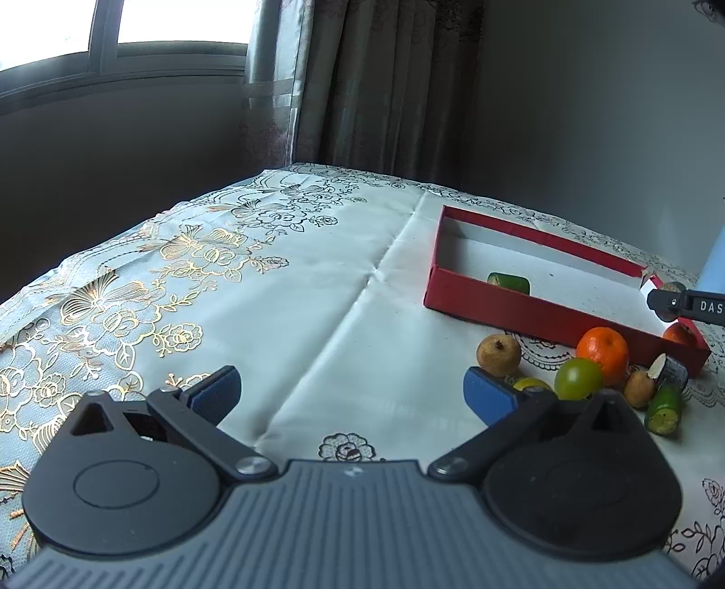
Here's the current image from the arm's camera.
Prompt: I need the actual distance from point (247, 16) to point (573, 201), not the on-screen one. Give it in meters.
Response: approx. 1.204 m

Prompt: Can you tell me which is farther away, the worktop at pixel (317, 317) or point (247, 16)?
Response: point (247, 16)

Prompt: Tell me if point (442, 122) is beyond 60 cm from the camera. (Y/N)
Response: Y

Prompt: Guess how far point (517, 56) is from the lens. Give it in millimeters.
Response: approx. 959 mm

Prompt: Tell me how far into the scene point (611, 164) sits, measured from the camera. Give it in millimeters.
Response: approx. 861 mm

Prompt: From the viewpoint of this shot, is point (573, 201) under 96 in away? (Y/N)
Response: Y

